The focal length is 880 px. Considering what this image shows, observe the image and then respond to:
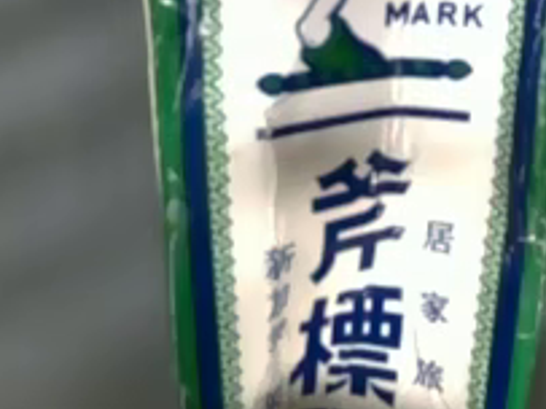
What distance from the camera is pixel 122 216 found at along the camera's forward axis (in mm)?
87

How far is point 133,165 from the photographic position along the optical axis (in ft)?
0.280

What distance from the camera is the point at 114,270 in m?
0.089

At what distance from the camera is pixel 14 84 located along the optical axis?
0.084m

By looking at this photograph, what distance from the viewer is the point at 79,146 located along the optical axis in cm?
8.5

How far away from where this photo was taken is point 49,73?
0.272 feet

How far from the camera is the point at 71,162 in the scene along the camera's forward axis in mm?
85

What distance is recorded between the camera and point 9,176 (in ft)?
0.283
